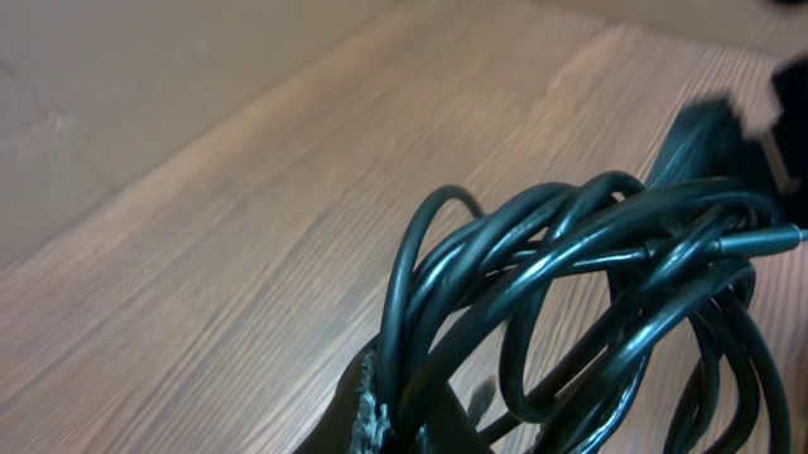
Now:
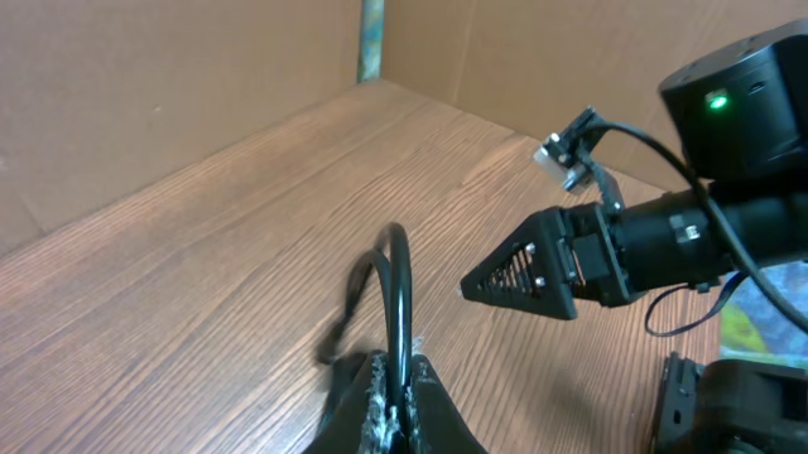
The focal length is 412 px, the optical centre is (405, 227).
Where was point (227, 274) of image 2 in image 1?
[295, 217]
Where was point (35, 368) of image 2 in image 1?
[127, 323]
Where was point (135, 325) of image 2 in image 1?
[211, 277]
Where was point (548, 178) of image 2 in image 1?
[656, 71]
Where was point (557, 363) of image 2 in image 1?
hidden
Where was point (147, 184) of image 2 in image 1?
[204, 130]
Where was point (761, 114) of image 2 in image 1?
moved
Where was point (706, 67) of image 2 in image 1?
moved
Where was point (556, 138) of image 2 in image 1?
moved
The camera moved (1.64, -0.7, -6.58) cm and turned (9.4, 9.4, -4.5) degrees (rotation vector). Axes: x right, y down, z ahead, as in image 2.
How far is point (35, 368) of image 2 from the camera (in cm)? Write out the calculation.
Match in image 1: (127, 323)
Lens distortion: small
Corrected for the turn = (127, 323) rotated by (-9.4, -9.4, 4.5) degrees = (-16, 388)
Parallax in x = -16 - 35 = -51 px
Pixels from centre = -16 - 405 = -421 px
Depth = (focal length · move right - pixels from centre · move ahead) / parallax = (412 · 1.64 - (-421) · (-6.58)) / (-51) = (675.68 - 2770.18) / (-51) = -2094.5 / (-51) = 41.1 cm
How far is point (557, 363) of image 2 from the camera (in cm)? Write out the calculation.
Match in image 1: hidden, so can't triangulate
Depth by eye ≈ 48.0 cm
